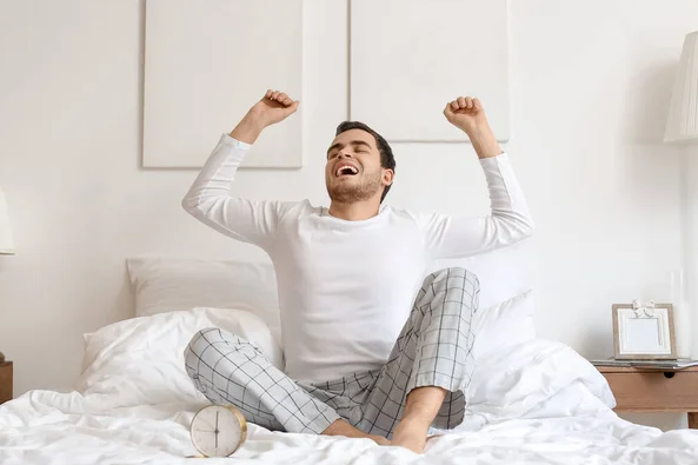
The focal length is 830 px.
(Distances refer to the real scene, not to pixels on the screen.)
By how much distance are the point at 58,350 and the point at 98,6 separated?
4.06 ft

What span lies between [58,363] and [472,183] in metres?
1.58

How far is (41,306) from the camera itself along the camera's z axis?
9.53 feet

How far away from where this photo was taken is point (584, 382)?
7.16 ft

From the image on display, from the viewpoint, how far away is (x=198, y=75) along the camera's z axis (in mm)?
2934

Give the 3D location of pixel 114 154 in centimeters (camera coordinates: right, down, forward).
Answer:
(-84, -28, 295)

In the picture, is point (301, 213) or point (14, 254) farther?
point (14, 254)

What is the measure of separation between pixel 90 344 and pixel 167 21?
126cm

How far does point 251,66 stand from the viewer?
9.61 ft

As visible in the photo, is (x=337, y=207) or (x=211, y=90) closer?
(x=337, y=207)

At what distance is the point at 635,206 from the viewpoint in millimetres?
2911

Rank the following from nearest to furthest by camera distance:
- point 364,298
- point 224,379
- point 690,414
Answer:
point 224,379 < point 364,298 < point 690,414

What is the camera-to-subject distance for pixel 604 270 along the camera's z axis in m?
2.90

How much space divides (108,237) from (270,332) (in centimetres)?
93

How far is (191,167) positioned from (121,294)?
1.67ft

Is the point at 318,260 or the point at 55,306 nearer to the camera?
the point at 318,260

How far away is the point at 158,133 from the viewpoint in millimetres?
2924

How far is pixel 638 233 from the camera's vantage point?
2903 mm

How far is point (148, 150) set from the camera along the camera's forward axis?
9.59 ft

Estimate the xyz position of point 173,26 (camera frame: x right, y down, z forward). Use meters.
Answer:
(-0.63, -0.74, 2.95)

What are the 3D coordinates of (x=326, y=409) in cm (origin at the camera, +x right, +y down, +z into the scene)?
(-5, 37, 174)

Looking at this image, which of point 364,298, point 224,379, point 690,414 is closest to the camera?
point 224,379

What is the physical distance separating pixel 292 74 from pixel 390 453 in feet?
6.20
